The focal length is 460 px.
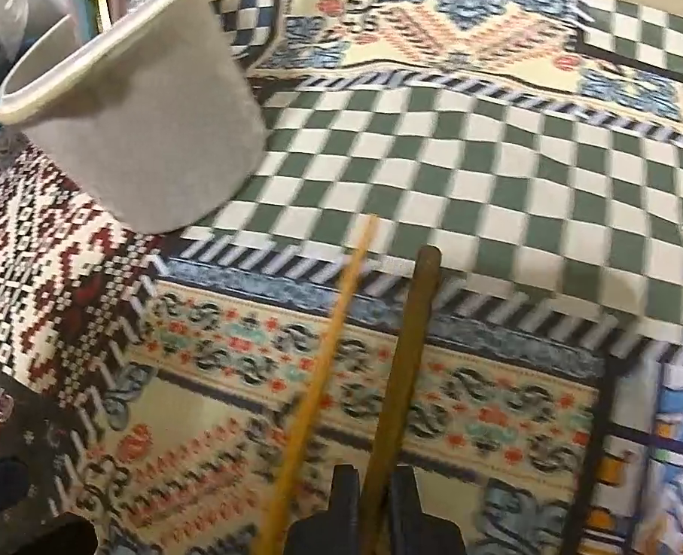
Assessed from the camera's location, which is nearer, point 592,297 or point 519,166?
point 592,297

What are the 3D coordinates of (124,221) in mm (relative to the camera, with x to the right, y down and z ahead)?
(-96, -28, 190)

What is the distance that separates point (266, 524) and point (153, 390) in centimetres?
6.6

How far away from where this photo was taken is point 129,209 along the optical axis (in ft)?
0.594

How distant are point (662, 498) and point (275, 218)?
165 millimetres

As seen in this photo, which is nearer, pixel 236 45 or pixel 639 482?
pixel 639 482

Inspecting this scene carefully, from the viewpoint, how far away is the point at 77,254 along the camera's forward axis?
0.209 meters

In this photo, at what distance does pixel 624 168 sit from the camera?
155mm

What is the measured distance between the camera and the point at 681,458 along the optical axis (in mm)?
100

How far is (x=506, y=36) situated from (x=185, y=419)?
229mm

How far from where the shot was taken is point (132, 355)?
0.166 m

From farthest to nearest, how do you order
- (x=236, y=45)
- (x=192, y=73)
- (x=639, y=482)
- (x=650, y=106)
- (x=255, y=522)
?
1. (x=236, y=45)
2. (x=650, y=106)
3. (x=192, y=73)
4. (x=255, y=522)
5. (x=639, y=482)

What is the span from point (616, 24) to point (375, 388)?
0.747ft

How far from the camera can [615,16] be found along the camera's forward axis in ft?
0.625

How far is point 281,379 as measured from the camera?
0.144m

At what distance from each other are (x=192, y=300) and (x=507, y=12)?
21.1 centimetres

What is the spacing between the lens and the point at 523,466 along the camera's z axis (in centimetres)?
11.3

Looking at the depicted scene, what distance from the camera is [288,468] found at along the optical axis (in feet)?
0.422

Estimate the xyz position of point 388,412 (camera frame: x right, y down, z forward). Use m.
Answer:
(0.013, 0.038, 0.128)

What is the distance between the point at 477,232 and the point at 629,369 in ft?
0.223

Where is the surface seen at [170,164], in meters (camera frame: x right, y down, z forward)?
(-0.064, -0.045, 0.165)

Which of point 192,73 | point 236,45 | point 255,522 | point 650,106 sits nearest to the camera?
point 255,522
